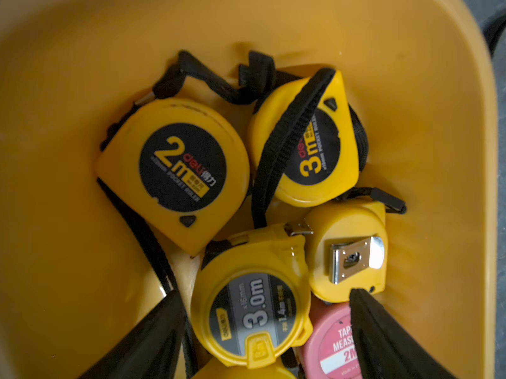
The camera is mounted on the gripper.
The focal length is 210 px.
Q1. The yellow-orange storage box @ x=55, y=131 is to the right of the end effector, true?
[A] Yes
[B] No
A1. B

Q2. What is the depth gap between the gripper fingertips and the yellow-orange storage box @ x=55, y=131, along the approach direction only?
A2. 0.6 centimetres.

